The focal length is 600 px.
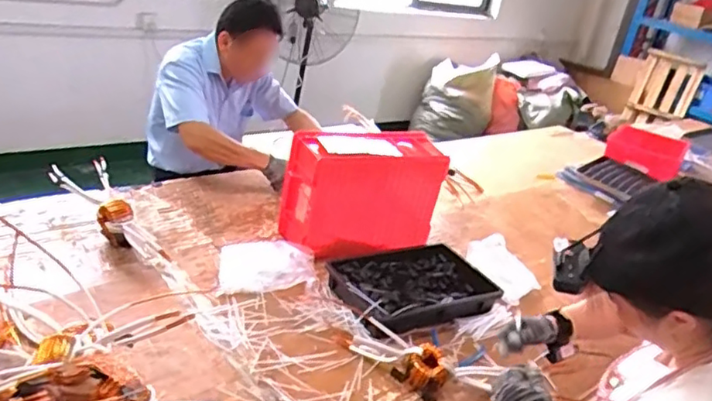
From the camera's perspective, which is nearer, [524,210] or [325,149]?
[325,149]

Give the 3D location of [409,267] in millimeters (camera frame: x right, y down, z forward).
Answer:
(135, 168, 1495)

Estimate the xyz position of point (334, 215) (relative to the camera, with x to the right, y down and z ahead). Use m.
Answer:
(-0.051, 0.036, 1.439)

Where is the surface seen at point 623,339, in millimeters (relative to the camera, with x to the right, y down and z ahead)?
(563, 293, 1254)

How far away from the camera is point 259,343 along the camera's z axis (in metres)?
1.176

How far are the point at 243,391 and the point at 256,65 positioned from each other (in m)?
1.094

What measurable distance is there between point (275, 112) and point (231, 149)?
330mm

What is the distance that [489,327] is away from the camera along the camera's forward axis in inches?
54.26

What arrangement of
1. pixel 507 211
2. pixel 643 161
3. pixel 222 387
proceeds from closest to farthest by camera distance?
pixel 222 387 → pixel 507 211 → pixel 643 161

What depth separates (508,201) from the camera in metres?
2.056

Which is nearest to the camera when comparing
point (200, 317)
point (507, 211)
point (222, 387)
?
point (222, 387)

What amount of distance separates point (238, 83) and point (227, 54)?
0.448 feet

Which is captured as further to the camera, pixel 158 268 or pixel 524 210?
pixel 524 210

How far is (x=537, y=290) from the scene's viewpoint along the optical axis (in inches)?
60.88

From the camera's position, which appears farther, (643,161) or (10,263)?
(643,161)

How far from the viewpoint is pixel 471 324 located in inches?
53.99

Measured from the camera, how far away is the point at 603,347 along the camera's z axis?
1.241 meters

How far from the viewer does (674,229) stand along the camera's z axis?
0.805 metres

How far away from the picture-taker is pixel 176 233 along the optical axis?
151.0cm

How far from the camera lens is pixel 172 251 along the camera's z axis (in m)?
1.411

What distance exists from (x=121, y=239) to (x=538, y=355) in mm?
984

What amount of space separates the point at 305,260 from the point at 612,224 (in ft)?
2.268

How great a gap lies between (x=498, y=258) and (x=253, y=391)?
74.8 cm
